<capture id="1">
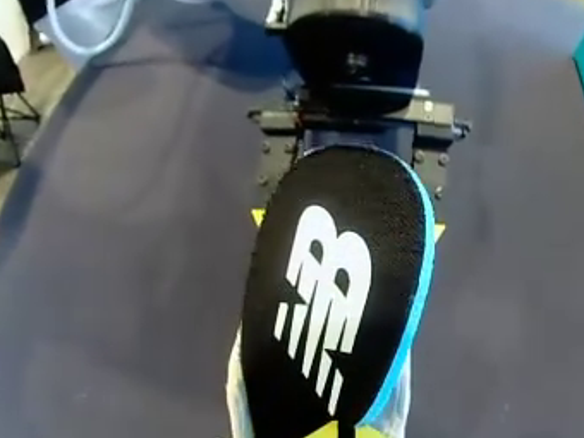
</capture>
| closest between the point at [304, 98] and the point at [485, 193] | the point at [304, 98] |
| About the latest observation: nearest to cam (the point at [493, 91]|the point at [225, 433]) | the point at [225, 433] |
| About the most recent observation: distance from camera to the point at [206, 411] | 0.218 meters |
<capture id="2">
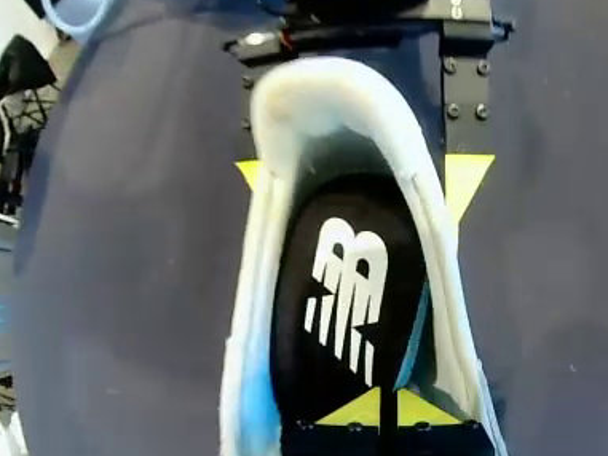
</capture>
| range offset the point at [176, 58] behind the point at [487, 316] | 0.106 meters |
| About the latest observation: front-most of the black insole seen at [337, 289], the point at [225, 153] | the black insole seen at [337, 289] |
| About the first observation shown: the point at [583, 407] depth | 0.177 meters |
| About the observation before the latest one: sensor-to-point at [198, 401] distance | 0.222 meters |
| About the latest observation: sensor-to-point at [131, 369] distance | 0.212 meters |
